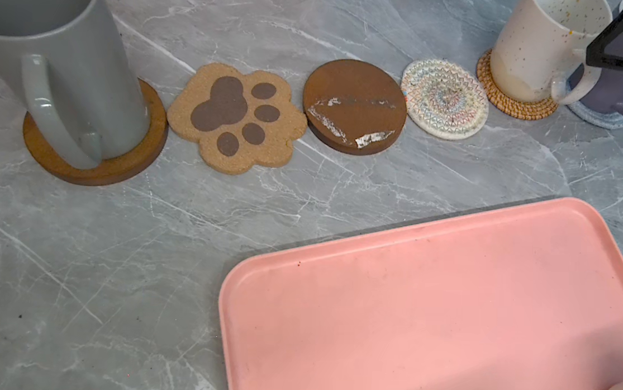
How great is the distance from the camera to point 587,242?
351 mm

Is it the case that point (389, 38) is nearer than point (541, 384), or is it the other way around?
point (541, 384)

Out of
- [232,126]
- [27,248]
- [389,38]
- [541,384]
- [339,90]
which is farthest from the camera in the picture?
[389,38]

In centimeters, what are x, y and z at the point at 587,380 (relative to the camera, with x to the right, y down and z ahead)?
(24.2, 15.1, 28.6)

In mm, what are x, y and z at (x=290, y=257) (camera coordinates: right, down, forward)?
(-16, 51, 319)

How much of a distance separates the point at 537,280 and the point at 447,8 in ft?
1.146

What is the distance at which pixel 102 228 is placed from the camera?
329mm

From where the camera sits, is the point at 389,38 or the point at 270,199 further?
the point at 389,38

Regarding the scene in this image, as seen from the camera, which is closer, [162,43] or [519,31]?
[519,31]

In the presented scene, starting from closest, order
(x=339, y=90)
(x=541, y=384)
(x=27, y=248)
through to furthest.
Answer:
(x=541, y=384)
(x=27, y=248)
(x=339, y=90)

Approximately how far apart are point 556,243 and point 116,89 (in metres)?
0.404

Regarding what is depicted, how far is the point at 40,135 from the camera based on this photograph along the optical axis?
0.353m

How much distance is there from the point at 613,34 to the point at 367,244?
24.6cm

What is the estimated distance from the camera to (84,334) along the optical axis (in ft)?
0.949

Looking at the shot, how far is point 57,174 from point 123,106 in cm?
8.1

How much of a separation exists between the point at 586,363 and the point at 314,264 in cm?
25.7

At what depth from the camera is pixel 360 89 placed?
408 mm

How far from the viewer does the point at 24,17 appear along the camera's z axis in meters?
0.306

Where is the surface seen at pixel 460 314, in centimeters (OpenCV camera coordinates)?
(13.1, 9.8, 30.7)

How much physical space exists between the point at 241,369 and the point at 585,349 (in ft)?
0.984

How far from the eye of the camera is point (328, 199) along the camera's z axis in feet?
1.169

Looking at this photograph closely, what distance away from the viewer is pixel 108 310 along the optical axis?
299 mm

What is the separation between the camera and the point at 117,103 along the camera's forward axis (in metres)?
0.313
